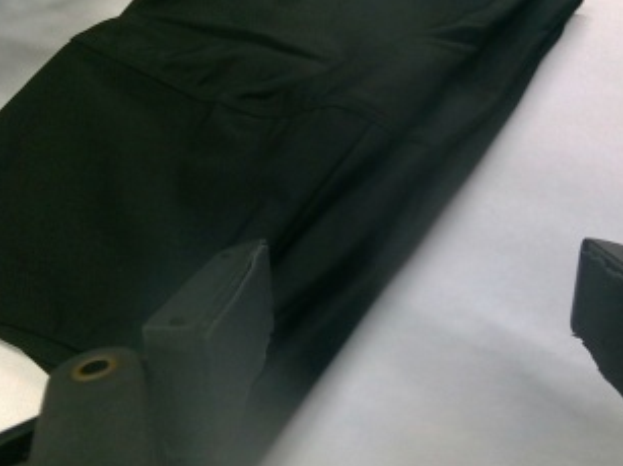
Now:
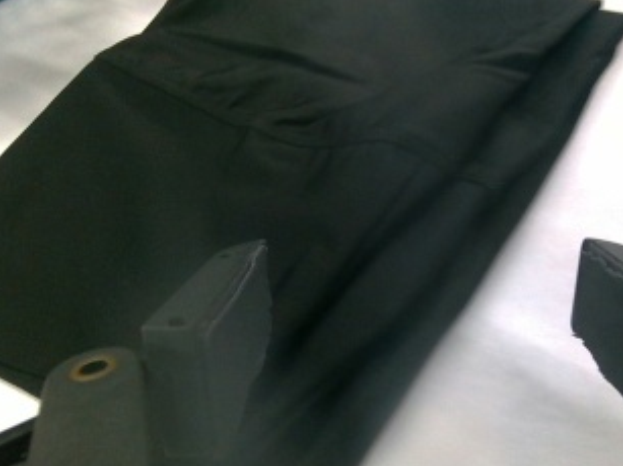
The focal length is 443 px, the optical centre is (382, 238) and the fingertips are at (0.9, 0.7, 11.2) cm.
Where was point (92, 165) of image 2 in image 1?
[71, 135]
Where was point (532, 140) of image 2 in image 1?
[477, 106]
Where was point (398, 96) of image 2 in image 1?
[354, 70]
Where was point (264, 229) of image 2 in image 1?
[224, 190]
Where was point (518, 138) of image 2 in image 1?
[464, 104]
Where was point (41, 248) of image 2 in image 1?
[22, 210]
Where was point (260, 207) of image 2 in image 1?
[223, 172]
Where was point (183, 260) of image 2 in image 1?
[152, 221]
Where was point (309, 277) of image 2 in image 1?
[264, 231]
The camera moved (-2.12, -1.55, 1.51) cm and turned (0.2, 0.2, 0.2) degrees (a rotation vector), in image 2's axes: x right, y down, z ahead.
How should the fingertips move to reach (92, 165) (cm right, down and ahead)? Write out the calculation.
In image 1: (71, 135)
Lens distortion: small
With the camera's turn undone = (71, 135) rotated by (-0.2, -0.2, -0.2) degrees = (69, 137)
Disparity in y = 137 - 165 = -28 px
Pixels from centre = 137 - 238 = -101 px
Depth = (focal length × move down - pixels from centre × move ahead) / disparity = (443 × (-1.55) - (-101) × 1.51) / (-28) = (-686.65 - (-152.51)) / (-28) = -534.14 / (-28) = 19.1 cm
Right of the camera ≈ -12.7 cm
Down from the camera ≈ -3.2 cm
From the fingertips = (right, down, depth) - fingertips = (-12.7, -3.2, 19.1) - (0.9, 0.7, 11.2) = (-13.6, -3.9, 7.9) cm
Would closing now pinch that exact spot? no
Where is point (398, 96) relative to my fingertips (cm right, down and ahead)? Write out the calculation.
In image 1: (354, 70)
Lens distortion: small
With the camera's turn undone = (354, 70) rotated by (-0.2, -0.2, -0.2) degrees = (352, 72)
Disparity in x = 352 - 398 = -46 px
Pixels from centre = 352 - 382 = -30 px
Depth = (focal length × move right - pixels from centre × move ahead) / disparity = (443 × (-2.12) - (-30) × 1.51) / (-46) = (-939.16 - (-45.3)) / (-46) = -893.86 / (-46) = 19.4 cm
Right of the camera = (x - centre x) × depth / focal length = (398 - 382) × 19.4 / 443 = 0.7 cm
Down from the camera = (y - centre y) × depth / focal length = (96 - 238) × 19.4 / 443 = -6.2 cm
From the fingertips = (right, down, depth) - fingertips = (0.7, -6.2, 19.4) - (0.9, 0.7, 11.2) = (-0.2, -6.9, 8.2) cm
Would closing now pinch that exact spot? no
